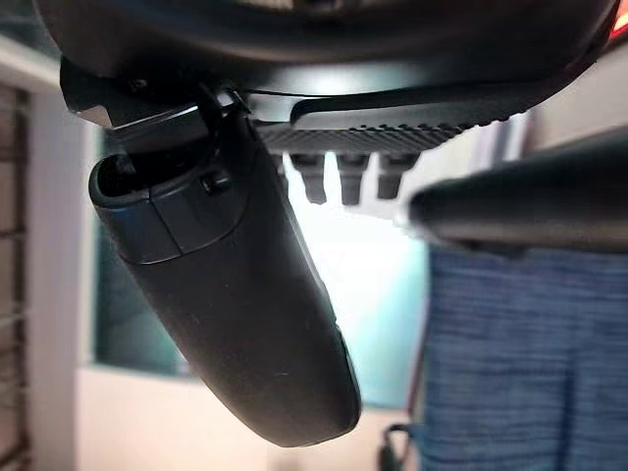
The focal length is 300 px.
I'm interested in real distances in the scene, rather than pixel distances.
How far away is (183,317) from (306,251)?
32mm

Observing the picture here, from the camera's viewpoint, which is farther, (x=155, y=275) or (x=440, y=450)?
(x=440, y=450)

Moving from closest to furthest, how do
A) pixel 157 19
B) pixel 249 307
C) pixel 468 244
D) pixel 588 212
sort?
pixel 157 19 < pixel 249 307 < pixel 588 212 < pixel 468 244

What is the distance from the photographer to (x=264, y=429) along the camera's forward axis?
9.0 centimetres

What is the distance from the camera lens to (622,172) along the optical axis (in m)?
0.091

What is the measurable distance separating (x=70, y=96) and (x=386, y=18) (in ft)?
0.184

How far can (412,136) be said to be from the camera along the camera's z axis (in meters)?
0.078

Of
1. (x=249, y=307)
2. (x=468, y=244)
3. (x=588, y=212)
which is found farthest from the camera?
(x=468, y=244)

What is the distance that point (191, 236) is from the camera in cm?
5.9

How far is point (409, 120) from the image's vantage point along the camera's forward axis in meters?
0.065

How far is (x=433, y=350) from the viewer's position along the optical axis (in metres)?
0.239

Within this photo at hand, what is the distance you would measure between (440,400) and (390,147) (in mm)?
225

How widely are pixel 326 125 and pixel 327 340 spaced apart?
54 mm

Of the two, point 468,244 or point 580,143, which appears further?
point 468,244

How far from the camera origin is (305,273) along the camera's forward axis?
71 millimetres

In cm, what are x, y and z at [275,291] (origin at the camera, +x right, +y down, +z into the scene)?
(-0.9, 1.1, 6.8)

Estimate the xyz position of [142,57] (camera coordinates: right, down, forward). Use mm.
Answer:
(-28, -31, 49)

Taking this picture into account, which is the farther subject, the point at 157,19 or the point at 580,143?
the point at 580,143

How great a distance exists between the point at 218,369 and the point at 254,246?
0.119 ft

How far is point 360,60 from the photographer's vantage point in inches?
1.92

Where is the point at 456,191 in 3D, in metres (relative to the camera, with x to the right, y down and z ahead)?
(0.082, -0.031, 0.169)

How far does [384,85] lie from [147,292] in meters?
0.064

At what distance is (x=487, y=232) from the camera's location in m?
0.153
